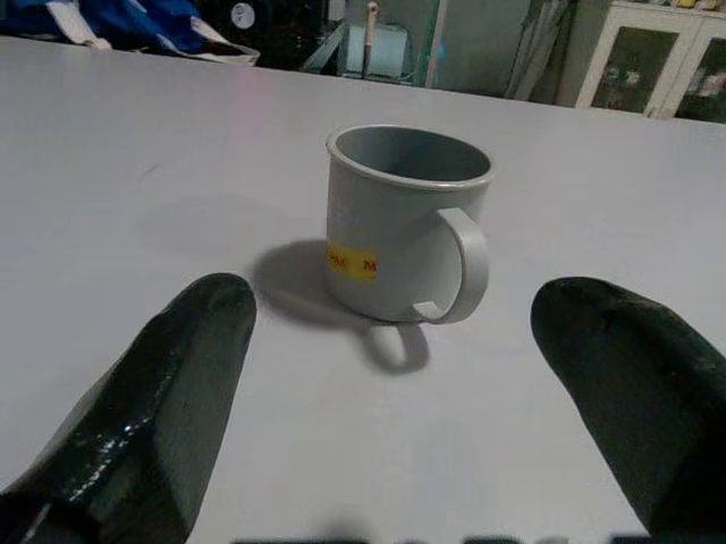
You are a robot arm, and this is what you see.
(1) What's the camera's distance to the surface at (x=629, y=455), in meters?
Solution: 0.076m
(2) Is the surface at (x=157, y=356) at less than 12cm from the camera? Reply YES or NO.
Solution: YES
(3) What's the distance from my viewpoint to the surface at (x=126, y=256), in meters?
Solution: 0.254m
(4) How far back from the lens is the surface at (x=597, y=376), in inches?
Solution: 3.3in
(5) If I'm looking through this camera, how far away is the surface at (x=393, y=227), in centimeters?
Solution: 20.0cm
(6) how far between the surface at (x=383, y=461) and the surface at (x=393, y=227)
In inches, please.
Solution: 3.7in
